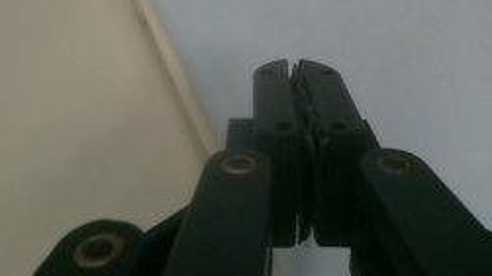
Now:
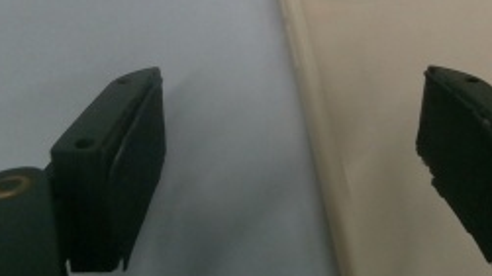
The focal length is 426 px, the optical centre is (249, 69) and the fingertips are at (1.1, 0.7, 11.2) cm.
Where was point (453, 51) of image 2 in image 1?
[46, 42]
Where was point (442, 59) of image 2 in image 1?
[29, 51]
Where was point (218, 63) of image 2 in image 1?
out of view
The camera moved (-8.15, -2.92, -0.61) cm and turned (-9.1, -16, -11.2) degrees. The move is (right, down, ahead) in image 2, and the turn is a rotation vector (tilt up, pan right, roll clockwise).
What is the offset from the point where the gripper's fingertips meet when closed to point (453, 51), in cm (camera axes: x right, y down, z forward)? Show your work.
In image 1: (46, 42)
Lens distortion: small
With the camera's turn undone = (46, 42) rotated by (9.1, 16, 11.2) degrees = (189, -48)
Shift in x = 189 - 453 = -264 px
Pixels from centre = 189 - 249 = -60 px
Depth = (focal length × move right - pixels from centre × move ahead) / shift = (426 × (-8.15) - (-60) × (-0.61)) / (-264) = (-3471.9 - 36.6) / (-264) = -3508.5 / (-264) = 13.3 cm
Right of the camera = (x - centre x) × depth / focal length = (453 - 249) × 13.3 / 426 = 6.4 cm
Down from the camera = (y - centre y) × depth / focal length = (51 - 69) × 13.3 / 426 = -0.6 cm
Offset = (right, down, depth) - fingertips = (6.4, -0.6, 13.3) - (1.1, 0.7, 11.2) = (5.3, -1.3, 2.1) cm
Is that point where the fingertips would close? no
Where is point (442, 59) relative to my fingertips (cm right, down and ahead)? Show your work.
In image 1: (29, 51)
Lens distortion: small
With the camera's turn undone = (29, 51) rotated by (9.1, 16, 11.2) degrees = (173, -42)
Shift in x = 173 - 442 = -269 px
Pixels from centre = 173 - 249 = -76 px
Depth = (focal length × move right - pixels from centre × move ahead) / shift = (426 × (-8.15) - (-76) × (-0.61)) / (-269) = (-3471.9 - 46.36) / (-269) = -3518.26 / (-269) = 13.1 cm
Right of the camera = (x - centre x) × depth / focal length = (442 - 249) × 13.1 / 426 = 5.9 cm
Down from the camera = (y - centre y) × depth / focal length = (59 - 69) × 13.1 / 426 = -0.3 cm
Offset = (right, down, depth) - fingertips = (5.9, -0.3, 13.1) - (1.1, 0.7, 11.2) = (4.8, -1.0, 1.9) cm
Is that point where the fingertips would close? no
